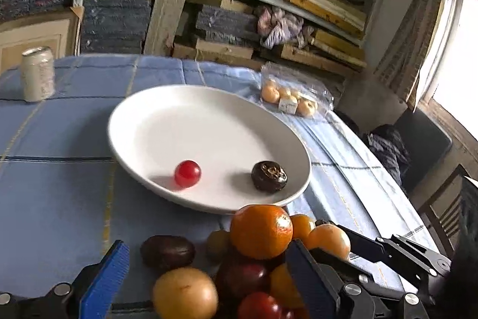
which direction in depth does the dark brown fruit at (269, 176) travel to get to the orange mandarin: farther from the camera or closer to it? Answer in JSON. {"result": "closer"}
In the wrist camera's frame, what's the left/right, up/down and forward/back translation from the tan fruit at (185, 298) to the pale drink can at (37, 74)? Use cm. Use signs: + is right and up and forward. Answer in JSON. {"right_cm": -26.1, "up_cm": 24.5, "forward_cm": 13.5}
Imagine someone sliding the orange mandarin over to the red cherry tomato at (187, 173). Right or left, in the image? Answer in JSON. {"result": "left"}
